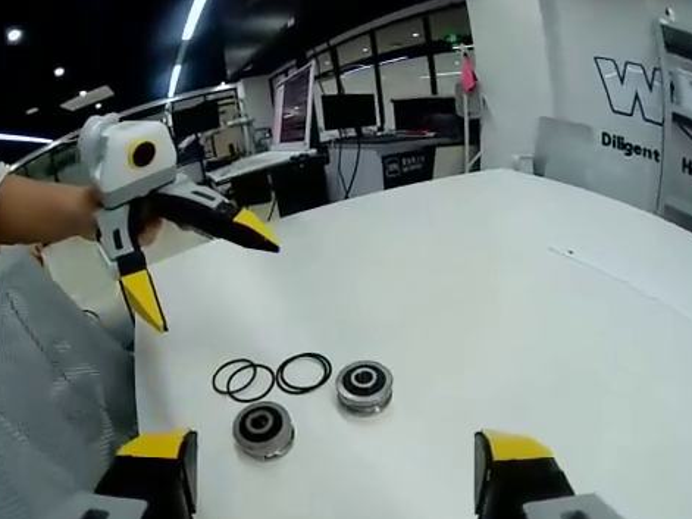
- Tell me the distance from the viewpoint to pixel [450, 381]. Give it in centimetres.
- 22.4 centimetres
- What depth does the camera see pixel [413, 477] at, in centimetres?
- 15.5 centimetres
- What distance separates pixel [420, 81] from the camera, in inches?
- 130.0 inches
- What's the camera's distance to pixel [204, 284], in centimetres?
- 41.4 centimetres
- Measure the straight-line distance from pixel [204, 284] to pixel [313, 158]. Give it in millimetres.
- 501 millimetres
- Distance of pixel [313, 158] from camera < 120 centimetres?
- Yes
